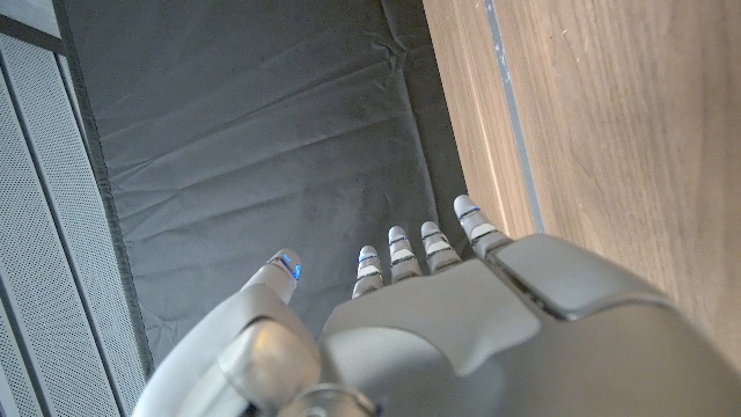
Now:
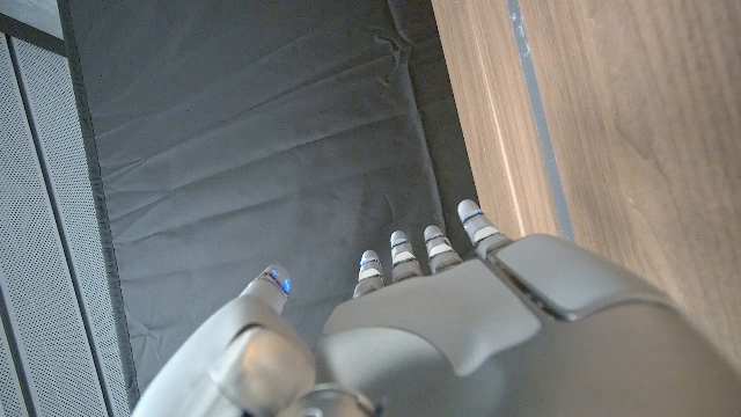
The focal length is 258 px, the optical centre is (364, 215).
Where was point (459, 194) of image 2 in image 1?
[451, 190]
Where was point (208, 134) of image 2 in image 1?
[214, 136]
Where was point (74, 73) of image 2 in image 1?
[74, 75]
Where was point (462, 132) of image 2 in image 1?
[453, 134]
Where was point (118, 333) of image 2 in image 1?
[133, 324]
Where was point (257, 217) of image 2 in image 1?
[264, 213]
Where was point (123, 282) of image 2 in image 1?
[136, 277]
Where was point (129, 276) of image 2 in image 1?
[141, 272]
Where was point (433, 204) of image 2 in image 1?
[427, 200]
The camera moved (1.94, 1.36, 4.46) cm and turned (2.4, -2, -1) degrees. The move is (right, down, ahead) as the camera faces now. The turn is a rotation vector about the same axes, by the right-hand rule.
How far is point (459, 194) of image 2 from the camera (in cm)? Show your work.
Match in image 1: (451, 190)
Lens distortion: small
Corrected for the turn = (451, 190) rotated by (-2.4, 2, 1) degrees = (461, 202)
Parallax in y = 202 - 194 = 8 px, too small to triangulate
Depth ≈ 46.4 cm
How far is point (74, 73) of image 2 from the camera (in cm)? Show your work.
Match in image 1: (74, 75)
Lens distortion: small, but non-square pixels can throw off triangulation
Depth ≈ 62.4 cm
